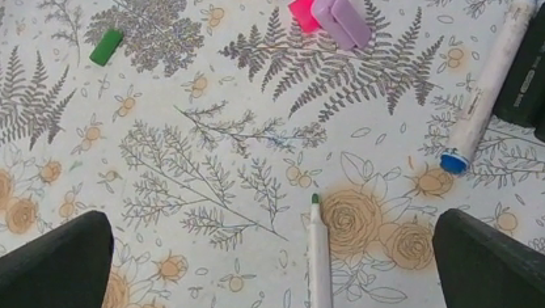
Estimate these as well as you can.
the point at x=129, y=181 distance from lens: 406 millimeters
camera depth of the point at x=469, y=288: 123 millimeters
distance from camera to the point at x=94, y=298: 136 millimeters
